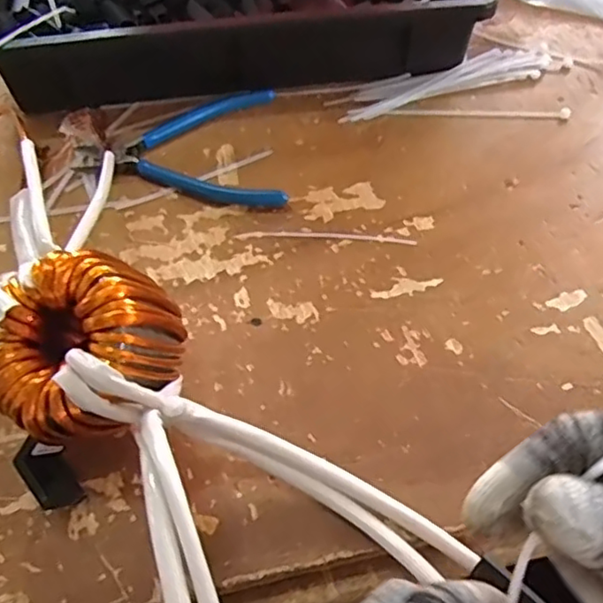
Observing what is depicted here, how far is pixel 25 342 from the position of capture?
28.0 centimetres

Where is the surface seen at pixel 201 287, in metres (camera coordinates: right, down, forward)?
(-0.060, -0.008, 0.369)

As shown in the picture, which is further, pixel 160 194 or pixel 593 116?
pixel 593 116

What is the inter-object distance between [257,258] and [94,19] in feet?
0.83

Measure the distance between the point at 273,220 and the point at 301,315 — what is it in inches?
3.00

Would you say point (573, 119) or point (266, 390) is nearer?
point (266, 390)

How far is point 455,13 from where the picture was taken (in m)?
0.44

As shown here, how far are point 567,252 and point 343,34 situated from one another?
222 mm

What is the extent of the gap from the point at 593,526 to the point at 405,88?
1.233 feet

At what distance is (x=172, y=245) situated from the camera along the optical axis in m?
0.39

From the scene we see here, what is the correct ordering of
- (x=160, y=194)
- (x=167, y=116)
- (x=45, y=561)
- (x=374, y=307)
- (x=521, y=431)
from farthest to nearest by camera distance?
(x=167, y=116), (x=160, y=194), (x=374, y=307), (x=521, y=431), (x=45, y=561)

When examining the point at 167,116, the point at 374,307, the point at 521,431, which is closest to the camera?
the point at 521,431

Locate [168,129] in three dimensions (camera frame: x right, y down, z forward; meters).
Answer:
(-0.097, -0.125, 0.447)

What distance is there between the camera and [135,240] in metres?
0.39

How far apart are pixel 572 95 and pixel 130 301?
1.245ft

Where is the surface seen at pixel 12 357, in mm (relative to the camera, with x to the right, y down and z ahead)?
(-130, 25, 277)

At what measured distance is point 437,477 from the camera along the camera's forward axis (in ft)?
0.98

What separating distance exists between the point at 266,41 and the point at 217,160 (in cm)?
9.4

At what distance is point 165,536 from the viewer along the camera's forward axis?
0.787 feet

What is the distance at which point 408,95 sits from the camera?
1.539 ft

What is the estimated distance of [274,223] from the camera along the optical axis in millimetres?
398

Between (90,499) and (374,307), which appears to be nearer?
(90,499)

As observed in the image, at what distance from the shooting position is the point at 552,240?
0.39m
